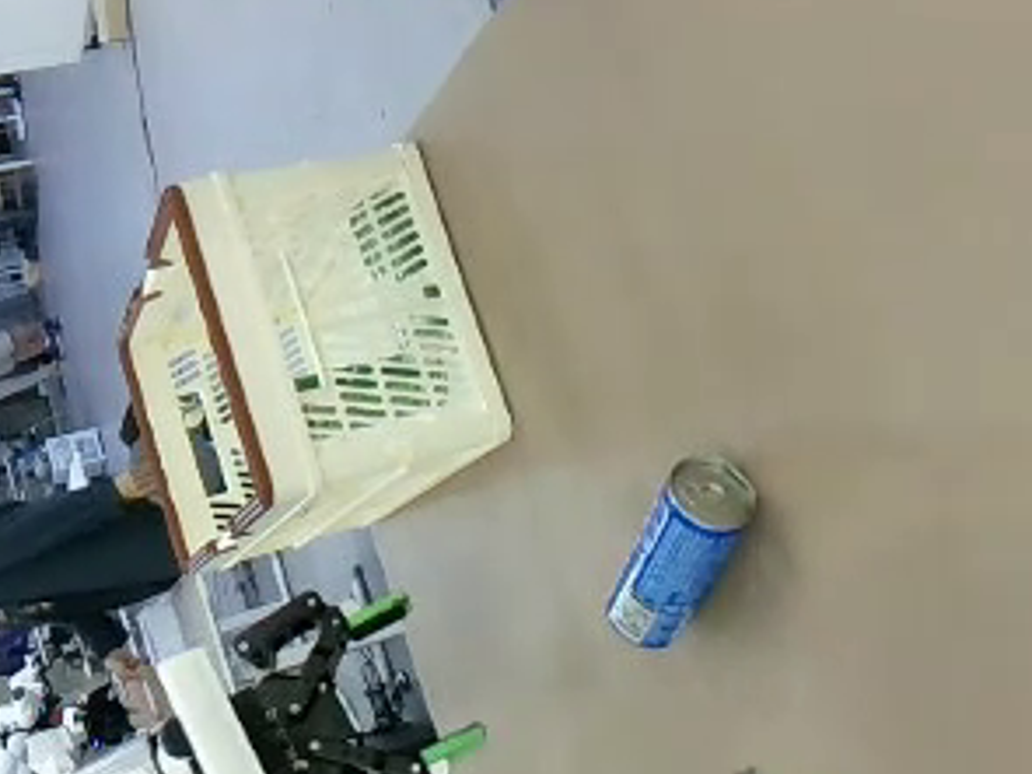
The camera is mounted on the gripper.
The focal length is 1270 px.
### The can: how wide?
Roughly 5.3cm.

